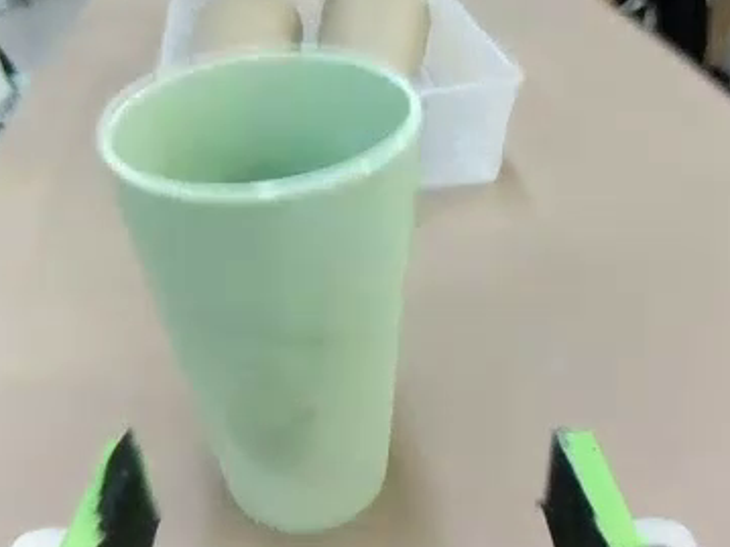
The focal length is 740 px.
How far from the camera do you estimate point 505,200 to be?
0.44 meters

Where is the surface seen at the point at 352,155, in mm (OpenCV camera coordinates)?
(-4, -36, 224)

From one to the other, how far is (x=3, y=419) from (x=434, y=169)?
0.28 meters

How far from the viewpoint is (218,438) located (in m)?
0.23

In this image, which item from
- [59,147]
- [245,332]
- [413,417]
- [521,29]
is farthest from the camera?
[521,29]

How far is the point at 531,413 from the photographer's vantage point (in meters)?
0.31

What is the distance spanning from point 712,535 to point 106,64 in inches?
24.17

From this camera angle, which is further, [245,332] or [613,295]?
[613,295]

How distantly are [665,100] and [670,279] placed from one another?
0.757 ft

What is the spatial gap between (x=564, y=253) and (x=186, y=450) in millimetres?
224

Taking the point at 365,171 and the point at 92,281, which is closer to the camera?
the point at 365,171

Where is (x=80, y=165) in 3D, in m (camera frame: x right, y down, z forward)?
(-0.201, -0.074, 0.491)

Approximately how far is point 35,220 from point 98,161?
0.07 m

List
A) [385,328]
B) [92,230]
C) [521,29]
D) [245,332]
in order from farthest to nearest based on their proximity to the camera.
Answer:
1. [521,29]
2. [92,230]
3. [385,328]
4. [245,332]

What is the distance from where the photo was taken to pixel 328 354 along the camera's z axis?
0.20m

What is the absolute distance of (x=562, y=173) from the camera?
0.46 meters

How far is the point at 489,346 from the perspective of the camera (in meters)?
0.34

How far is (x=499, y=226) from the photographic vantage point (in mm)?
417

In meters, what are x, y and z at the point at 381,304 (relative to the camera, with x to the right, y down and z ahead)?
(0.004, 0.008, 0.200)

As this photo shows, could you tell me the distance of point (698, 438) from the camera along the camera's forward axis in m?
0.29

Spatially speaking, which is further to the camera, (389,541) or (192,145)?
(389,541)

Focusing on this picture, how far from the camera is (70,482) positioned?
0.934 feet

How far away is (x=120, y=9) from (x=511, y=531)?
722 millimetres
